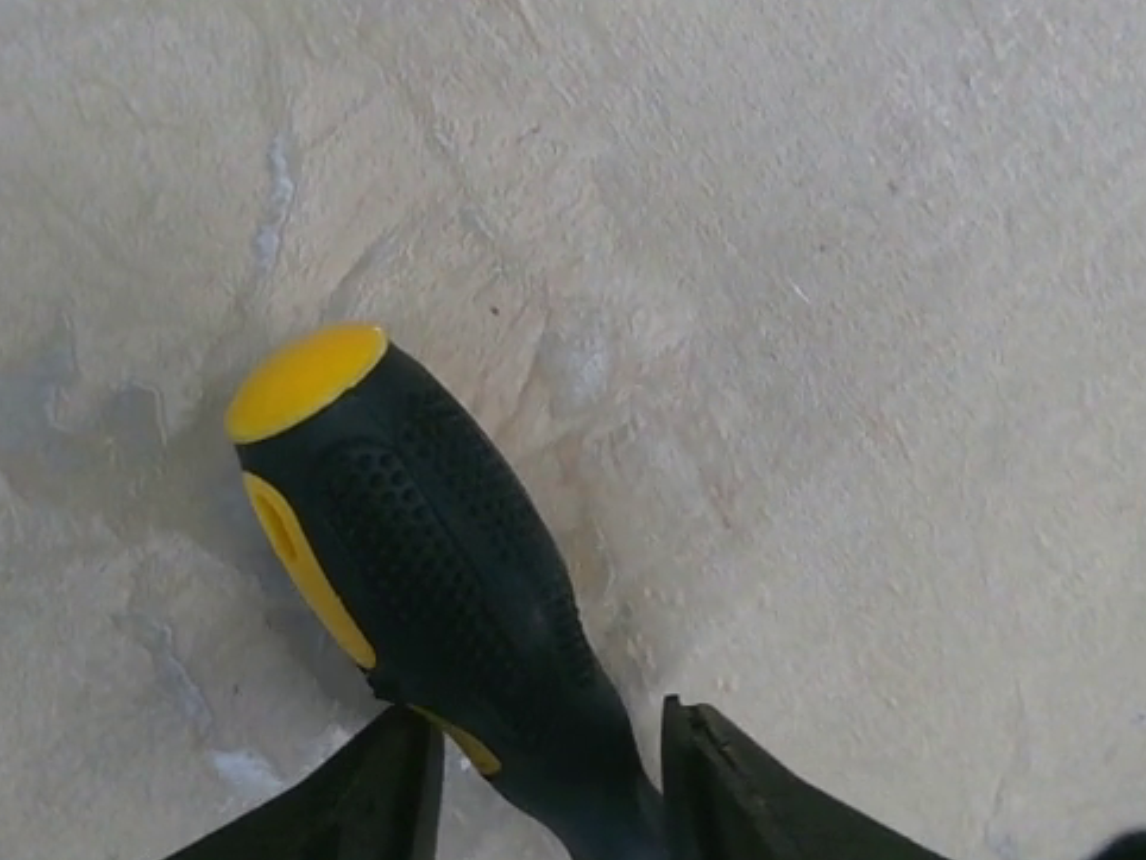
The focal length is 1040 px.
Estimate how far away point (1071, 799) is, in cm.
18.7
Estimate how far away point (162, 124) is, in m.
0.12
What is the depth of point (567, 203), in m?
0.13
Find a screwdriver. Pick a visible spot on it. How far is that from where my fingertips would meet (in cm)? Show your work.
Where the fingertips would meet: pixel (548, 744), depth: about 14.6 cm
Screwdriver: pixel (410, 538), depth: about 11.5 cm
Forward = object depth - fingertip depth = 11.5 - 14.6 = -3.1 cm
Right of the fingertips: about -1.5 cm
Down from the fingertips: about -3.1 cm
Straight-line distance = sqrt(forward^2 + right^2 + down^2) = sqrt((-3.1)^2 + (-1.5)^2 + (-3.1)^2) = 4.6 cm
